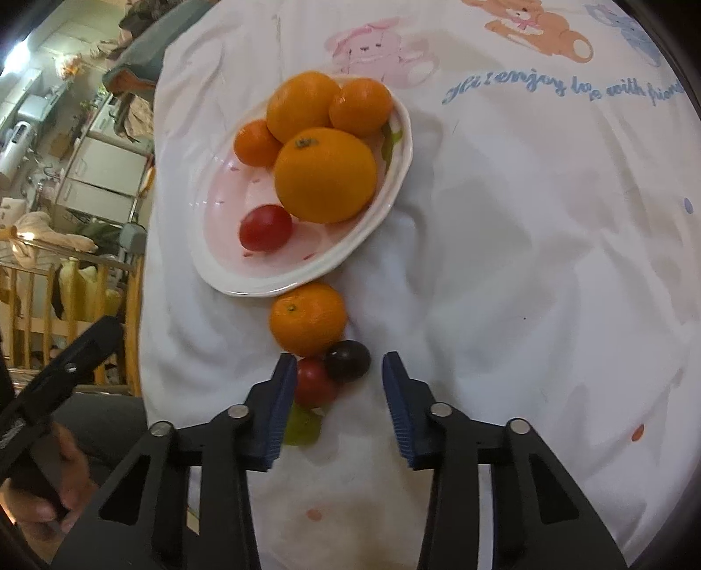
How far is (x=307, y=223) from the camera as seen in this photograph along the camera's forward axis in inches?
7.19

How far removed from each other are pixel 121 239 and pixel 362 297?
6.785ft

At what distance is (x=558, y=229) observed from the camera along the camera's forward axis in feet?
0.321

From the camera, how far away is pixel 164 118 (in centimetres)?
30.6

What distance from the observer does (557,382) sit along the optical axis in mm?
87

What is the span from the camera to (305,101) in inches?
5.89

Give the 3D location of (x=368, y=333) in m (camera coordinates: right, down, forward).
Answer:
(0.016, 0.024, 0.151)

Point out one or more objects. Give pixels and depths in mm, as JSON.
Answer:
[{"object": "red tomato", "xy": [314, 380], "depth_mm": 140}]

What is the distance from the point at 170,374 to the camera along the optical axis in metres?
0.212

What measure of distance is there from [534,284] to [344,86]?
161 mm

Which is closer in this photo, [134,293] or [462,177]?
[462,177]

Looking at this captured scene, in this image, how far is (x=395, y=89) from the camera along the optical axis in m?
0.157

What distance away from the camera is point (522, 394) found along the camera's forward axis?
0.095 meters

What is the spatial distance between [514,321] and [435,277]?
0.047 m

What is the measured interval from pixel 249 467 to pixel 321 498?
0.333 feet

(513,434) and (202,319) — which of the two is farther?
(202,319)

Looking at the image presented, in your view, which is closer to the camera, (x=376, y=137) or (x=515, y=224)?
(x=515, y=224)

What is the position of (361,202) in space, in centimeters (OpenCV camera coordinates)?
(1.2, -5.0, 14.5)
